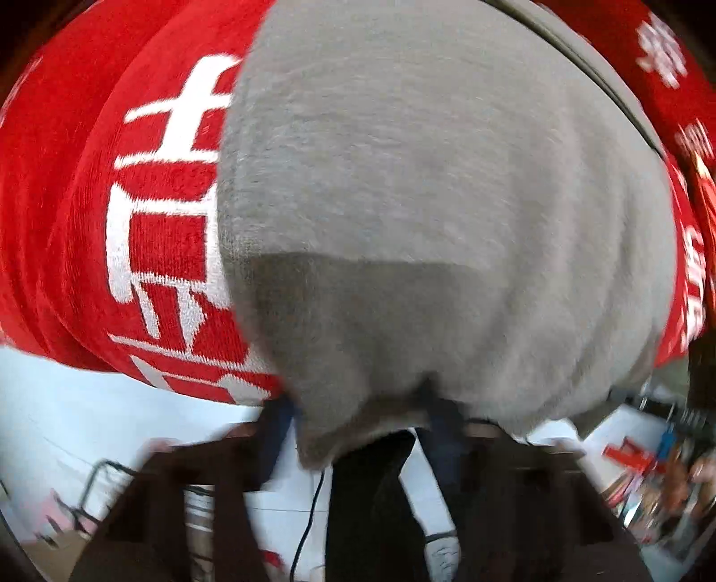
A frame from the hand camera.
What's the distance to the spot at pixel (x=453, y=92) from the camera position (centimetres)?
6.7 centimetres.
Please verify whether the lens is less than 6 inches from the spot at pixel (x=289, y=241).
Yes.
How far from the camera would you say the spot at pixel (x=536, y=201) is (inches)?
3.3 inches.
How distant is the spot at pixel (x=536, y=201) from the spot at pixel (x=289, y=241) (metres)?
0.091 metres.
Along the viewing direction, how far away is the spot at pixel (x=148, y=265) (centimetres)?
8.8 centimetres.
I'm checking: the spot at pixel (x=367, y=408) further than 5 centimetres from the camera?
Yes.
